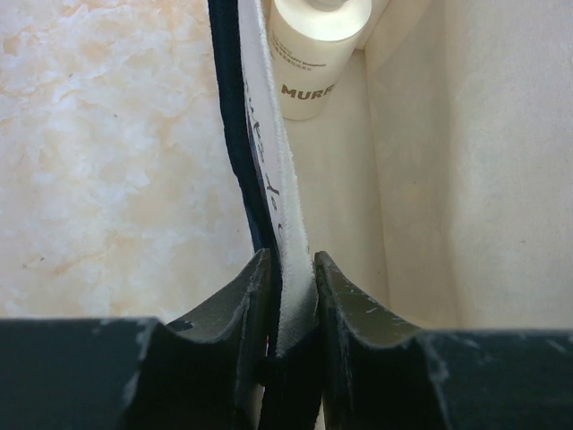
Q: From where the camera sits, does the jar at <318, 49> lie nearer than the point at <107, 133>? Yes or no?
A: yes
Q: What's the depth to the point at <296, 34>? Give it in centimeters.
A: 23.2
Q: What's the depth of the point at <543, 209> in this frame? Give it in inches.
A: 6.6
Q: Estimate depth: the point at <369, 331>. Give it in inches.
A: 3.0
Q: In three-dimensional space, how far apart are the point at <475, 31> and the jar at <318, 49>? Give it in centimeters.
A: 9.8
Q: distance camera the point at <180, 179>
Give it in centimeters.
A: 32.8
